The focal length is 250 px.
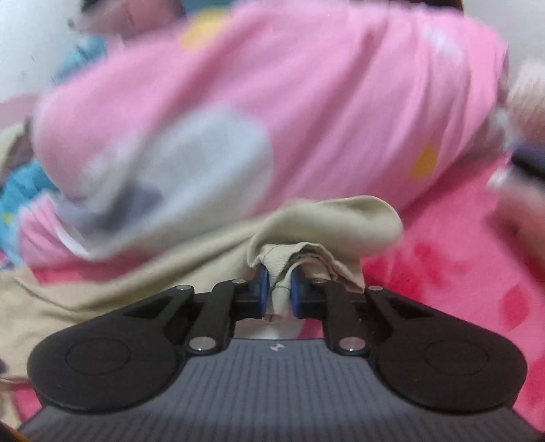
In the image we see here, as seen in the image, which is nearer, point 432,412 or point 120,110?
point 432,412

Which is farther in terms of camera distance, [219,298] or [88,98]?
[88,98]

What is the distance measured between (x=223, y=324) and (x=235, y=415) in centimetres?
3.4

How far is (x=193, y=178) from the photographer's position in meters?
0.212

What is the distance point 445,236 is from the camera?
0.258m

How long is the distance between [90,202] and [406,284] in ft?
1.090

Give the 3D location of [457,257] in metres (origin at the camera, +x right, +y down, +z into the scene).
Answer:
(0.198, 0.040, 0.227)

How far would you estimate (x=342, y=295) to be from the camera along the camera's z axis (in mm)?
91

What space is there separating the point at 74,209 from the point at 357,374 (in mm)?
298

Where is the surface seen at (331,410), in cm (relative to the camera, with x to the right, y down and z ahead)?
(1.1, 3.8, 3.9)

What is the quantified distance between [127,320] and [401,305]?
92mm

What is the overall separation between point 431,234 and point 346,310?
0.817 ft

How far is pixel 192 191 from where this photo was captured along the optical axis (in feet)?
0.691

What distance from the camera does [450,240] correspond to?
251 millimetres

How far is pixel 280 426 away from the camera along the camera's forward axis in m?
0.036

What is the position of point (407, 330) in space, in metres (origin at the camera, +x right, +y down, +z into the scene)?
(0.038, 0.032, 0.062)

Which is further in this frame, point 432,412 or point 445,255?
point 445,255

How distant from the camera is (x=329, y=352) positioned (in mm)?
59

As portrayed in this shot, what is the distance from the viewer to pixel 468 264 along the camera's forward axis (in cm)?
21.4

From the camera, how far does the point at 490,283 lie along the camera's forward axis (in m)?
0.184

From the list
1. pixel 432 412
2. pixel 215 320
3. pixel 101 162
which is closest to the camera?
pixel 432 412

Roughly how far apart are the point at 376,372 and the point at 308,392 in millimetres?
18

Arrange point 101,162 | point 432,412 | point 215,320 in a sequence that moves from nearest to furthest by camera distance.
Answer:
point 432,412 < point 215,320 < point 101,162
